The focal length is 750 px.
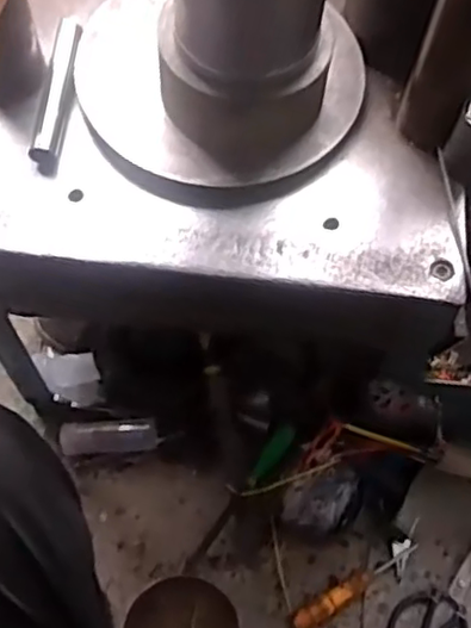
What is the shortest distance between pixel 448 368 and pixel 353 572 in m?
0.319

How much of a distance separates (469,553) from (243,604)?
297mm

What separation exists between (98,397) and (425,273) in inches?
20.52

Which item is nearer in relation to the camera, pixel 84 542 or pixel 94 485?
pixel 84 542

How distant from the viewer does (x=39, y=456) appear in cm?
57.8

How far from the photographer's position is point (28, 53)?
676 millimetres

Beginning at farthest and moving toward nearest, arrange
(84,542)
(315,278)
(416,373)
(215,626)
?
(215,626) → (416,373) → (315,278) → (84,542)

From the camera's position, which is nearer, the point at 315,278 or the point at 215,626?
the point at 315,278

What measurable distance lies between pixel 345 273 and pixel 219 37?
21.6 centimetres

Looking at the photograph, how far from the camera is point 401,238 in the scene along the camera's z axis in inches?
25.79

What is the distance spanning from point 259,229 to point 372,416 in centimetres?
29.6

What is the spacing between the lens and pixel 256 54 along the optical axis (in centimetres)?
56.1

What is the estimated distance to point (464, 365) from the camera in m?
0.799

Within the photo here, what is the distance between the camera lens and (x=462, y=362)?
0.799 meters

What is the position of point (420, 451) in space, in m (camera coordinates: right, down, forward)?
(0.232, 0.172, 0.935)

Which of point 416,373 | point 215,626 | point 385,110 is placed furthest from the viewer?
point 215,626

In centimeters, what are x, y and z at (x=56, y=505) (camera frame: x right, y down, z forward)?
(-13.4, 14.5, 56.8)

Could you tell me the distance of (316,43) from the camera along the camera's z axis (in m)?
0.618

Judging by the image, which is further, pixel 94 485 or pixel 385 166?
pixel 94 485

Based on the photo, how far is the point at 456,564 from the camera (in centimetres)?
95.8

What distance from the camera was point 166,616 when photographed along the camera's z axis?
922 millimetres

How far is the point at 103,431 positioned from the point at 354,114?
1.754 ft

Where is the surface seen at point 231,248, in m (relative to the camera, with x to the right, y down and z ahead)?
(-0.003, -0.056, 0.643)
